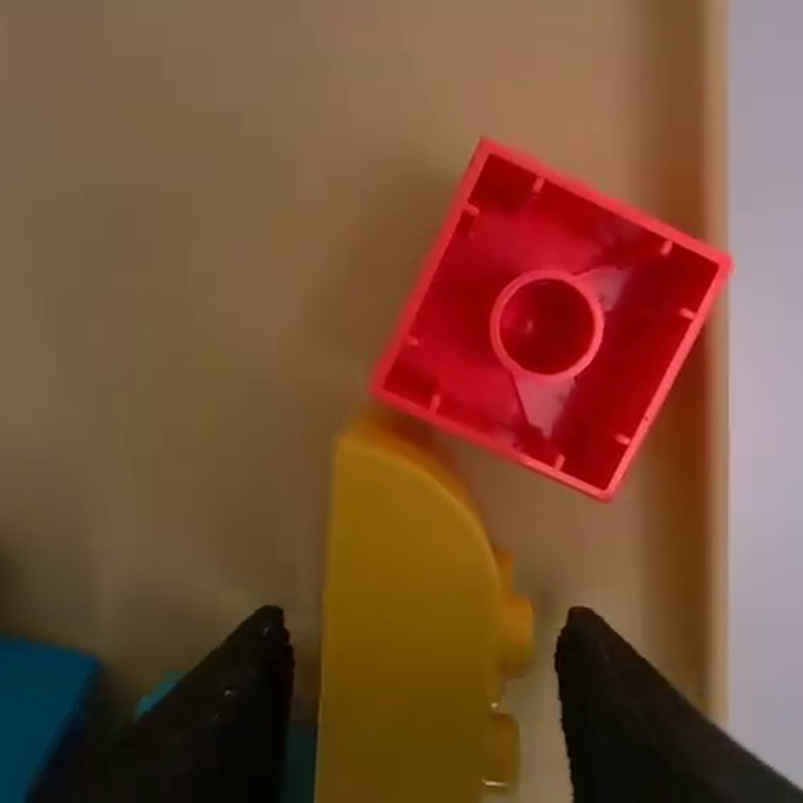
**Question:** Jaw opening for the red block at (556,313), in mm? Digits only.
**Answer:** 32

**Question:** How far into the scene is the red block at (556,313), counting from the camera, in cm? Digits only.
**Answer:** 8.3

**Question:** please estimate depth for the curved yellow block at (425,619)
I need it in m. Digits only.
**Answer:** 0.071

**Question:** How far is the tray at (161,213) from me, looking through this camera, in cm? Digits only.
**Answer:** 9.6

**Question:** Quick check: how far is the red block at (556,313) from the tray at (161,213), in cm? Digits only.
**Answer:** 5.9

